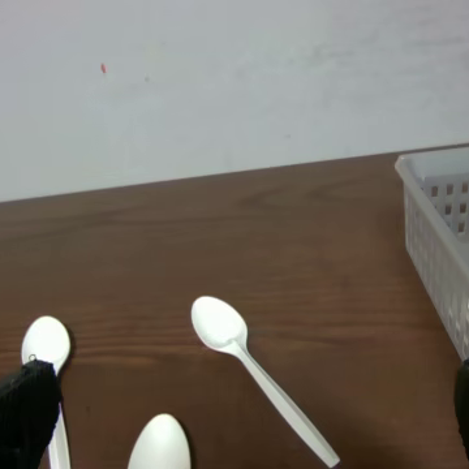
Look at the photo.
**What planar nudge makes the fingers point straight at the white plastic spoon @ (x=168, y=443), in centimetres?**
Along its own axes, the gripper should go toward the white plastic spoon @ (x=168, y=443) by 5.0 centimetres to the left and 15.5 centimetres down.

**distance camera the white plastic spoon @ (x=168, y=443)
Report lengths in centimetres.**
The camera sees the white plastic spoon @ (x=168, y=443) at a depth of 25.7 centimetres.

